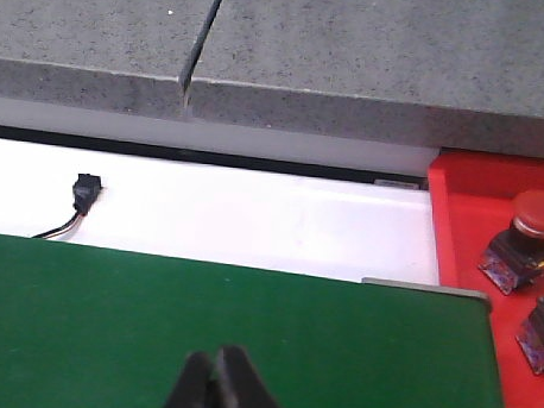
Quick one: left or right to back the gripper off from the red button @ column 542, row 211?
left

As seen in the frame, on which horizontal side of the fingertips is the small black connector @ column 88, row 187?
left

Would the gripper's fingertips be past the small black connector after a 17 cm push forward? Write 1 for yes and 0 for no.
0

